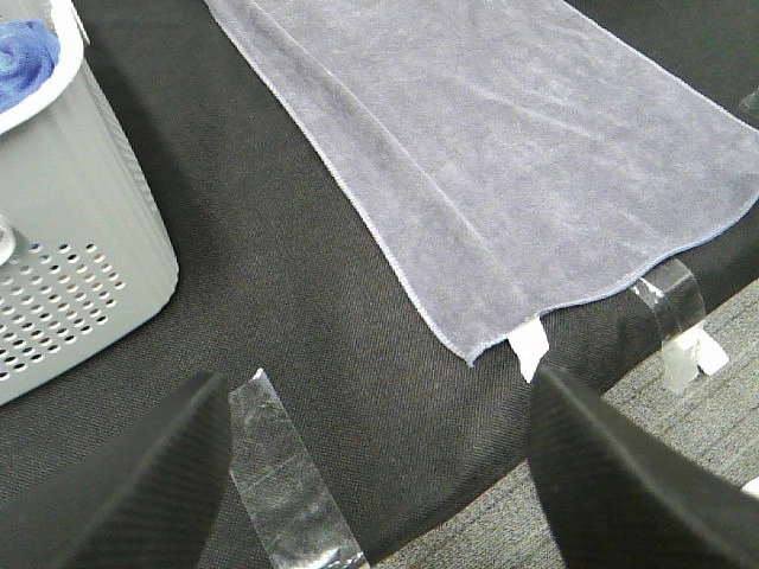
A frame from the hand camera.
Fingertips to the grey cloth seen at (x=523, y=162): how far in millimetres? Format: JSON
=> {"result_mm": 376}
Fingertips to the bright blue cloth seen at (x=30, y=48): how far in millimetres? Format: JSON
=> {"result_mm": 442}
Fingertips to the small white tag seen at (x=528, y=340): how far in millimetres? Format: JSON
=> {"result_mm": 273}
